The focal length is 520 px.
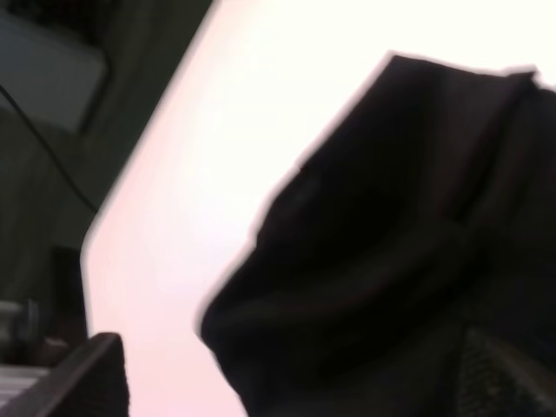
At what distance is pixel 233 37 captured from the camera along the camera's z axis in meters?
0.44

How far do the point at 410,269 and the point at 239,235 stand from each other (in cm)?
15.6

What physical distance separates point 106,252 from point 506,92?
43.3 centimetres

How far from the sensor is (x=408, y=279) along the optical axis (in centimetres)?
22.7

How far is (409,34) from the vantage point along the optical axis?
276 mm

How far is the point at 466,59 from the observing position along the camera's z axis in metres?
0.24

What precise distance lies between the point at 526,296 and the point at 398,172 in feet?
0.26

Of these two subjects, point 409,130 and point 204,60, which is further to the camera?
point 204,60

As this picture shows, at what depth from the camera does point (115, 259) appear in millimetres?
521

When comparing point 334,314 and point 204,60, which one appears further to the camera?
point 204,60

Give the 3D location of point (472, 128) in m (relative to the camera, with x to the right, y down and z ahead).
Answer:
(0.082, -0.035, 0.221)

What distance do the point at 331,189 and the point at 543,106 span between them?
0.10 metres

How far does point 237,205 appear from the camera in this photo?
1.210 feet

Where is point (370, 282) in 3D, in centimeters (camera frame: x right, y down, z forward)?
(4.3, 3.2, 23.7)

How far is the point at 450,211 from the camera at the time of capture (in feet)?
0.73

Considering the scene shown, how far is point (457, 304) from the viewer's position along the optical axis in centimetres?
21.5

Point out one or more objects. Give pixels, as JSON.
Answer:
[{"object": "shirt", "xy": [391, 234]}]
